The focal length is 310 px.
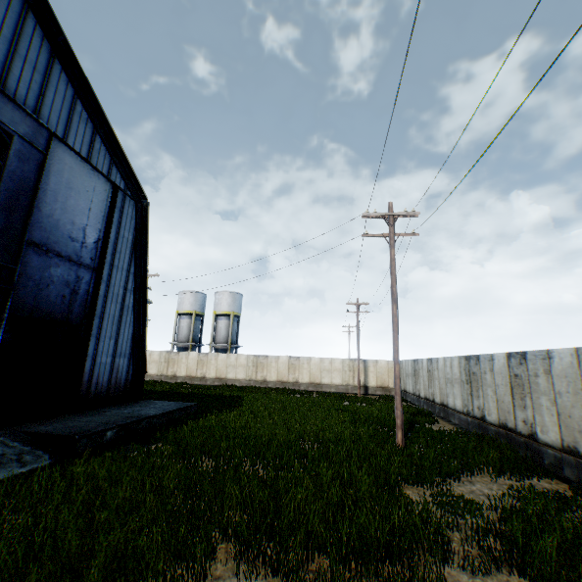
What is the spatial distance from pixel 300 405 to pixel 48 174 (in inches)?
668

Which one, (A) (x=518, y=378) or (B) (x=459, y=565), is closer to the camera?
(B) (x=459, y=565)

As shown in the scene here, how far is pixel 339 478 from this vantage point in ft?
25.2

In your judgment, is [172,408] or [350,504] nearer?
[350,504]

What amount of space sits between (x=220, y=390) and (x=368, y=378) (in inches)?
627

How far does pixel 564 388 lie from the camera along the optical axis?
30.3 ft

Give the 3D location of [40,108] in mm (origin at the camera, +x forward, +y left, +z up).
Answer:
(11433, 9297, 6778)

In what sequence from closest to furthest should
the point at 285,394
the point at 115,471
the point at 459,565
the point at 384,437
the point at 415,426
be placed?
the point at 459,565
the point at 115,471
the point at 384,437
the point at 415,426
the point at 285,394

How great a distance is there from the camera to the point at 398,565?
504 cm

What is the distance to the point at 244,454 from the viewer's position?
377 inches

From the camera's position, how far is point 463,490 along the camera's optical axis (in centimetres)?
833

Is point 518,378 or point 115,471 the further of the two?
point 518,378

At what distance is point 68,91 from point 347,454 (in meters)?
17.3

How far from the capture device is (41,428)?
32.5ft

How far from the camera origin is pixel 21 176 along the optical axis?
1061 cm

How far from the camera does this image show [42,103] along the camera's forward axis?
453 inches

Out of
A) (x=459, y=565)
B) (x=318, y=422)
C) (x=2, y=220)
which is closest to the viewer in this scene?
(x=459, y=565)

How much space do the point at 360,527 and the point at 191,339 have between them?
42403mm

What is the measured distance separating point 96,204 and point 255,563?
49.3 ft

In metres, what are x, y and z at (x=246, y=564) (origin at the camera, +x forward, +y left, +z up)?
(4.87, 0.69, -4.20)

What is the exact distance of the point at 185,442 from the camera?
1040 cm

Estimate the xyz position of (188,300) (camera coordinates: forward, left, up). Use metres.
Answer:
(45.66, 14.99, -1.36)

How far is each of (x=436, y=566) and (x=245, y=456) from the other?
253 inches
